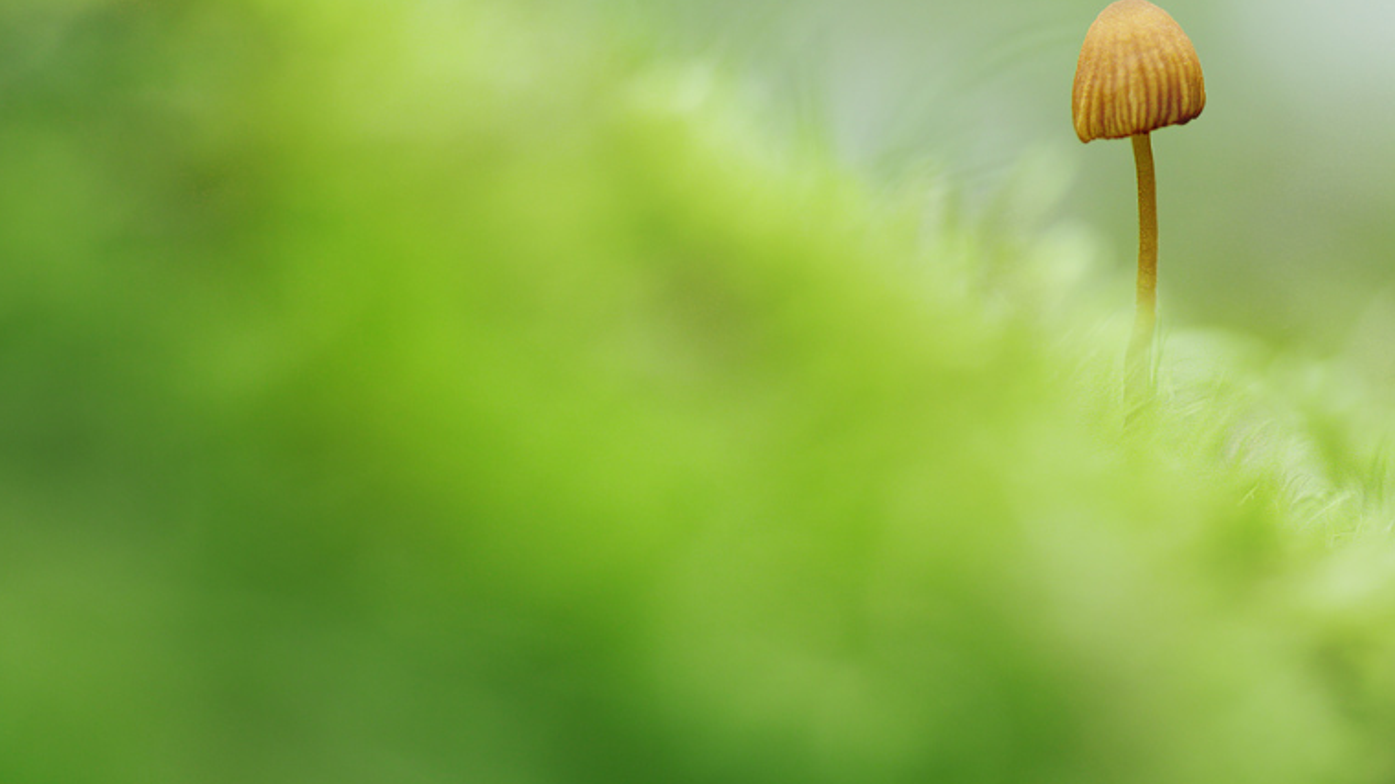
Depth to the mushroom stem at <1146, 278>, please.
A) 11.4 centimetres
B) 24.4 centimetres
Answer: A
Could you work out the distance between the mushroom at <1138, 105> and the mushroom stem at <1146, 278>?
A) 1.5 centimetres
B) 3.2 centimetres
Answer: A
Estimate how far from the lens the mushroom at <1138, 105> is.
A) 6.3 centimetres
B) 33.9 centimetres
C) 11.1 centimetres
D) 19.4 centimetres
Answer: C
